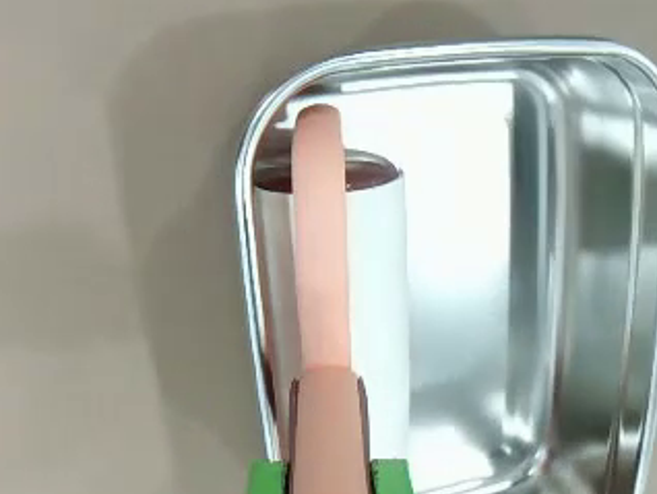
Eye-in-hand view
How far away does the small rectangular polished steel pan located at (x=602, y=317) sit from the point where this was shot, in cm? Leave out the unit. 24.4
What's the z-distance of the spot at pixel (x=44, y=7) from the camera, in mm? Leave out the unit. 197
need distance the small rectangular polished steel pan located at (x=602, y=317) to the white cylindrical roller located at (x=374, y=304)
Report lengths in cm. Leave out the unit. 9.9
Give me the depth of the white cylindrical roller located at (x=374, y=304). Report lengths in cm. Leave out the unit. 18.9
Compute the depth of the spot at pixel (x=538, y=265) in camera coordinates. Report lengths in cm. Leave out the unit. 26.1
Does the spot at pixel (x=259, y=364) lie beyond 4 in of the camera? yes
